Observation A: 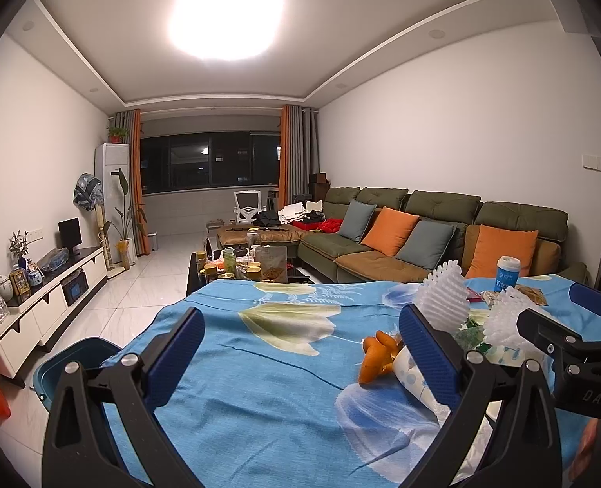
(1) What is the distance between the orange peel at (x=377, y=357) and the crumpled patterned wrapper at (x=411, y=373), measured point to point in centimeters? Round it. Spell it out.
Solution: four centimetres
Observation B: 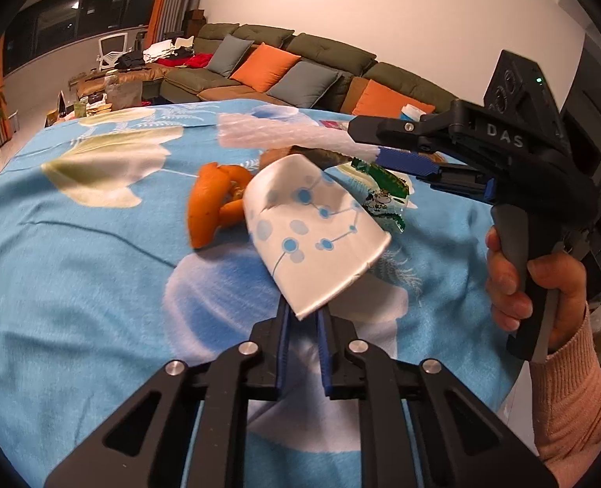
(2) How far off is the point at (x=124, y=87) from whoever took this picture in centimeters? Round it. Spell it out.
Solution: sixty-one centimetres
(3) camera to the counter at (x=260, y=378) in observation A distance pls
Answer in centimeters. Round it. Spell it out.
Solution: twenty-three centimetres
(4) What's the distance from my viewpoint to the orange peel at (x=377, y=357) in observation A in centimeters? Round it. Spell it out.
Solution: twenty-three centimetres
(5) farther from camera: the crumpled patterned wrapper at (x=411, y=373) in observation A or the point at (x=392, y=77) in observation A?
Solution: the point at (x=392, y=77) in observation A
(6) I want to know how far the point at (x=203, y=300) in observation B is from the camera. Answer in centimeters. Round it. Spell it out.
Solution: twelve centimetres
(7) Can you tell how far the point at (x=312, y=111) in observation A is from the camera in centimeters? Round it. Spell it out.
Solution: three hundred seventy-one centimetres
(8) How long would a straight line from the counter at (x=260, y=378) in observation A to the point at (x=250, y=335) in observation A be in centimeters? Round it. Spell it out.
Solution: nine centimetres
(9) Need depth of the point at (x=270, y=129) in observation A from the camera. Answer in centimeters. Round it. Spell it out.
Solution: four hundred forty-eight centimetres
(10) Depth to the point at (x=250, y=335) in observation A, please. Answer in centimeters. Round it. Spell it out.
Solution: thirty-one centimetres
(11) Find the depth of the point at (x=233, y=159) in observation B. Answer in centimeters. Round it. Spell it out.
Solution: twenty-one centimetres
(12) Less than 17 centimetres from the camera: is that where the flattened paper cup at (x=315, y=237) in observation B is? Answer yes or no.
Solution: yes
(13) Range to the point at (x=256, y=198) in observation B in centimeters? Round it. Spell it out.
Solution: thirteen centimetres
